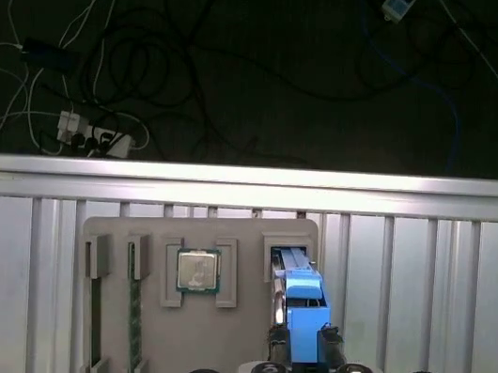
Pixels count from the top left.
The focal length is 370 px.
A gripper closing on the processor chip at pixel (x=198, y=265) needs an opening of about 3.4 centimeters.
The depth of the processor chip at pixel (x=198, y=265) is 31.0 centimeters.
